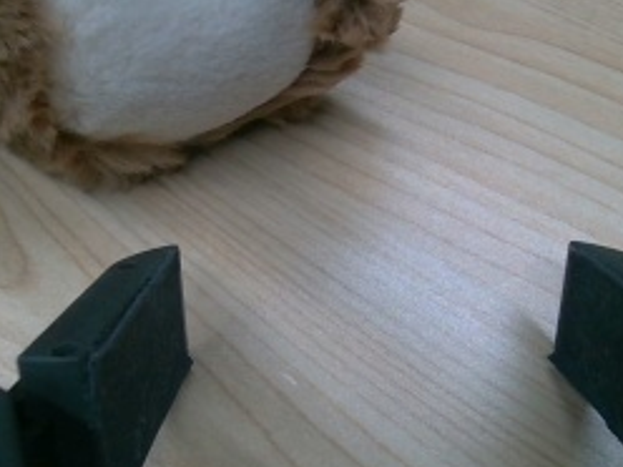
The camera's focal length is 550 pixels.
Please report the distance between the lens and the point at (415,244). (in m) 0.117 m
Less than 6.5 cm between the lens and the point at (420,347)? nope
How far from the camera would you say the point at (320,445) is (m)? 0.098 m
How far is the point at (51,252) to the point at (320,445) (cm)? 7.0 cm
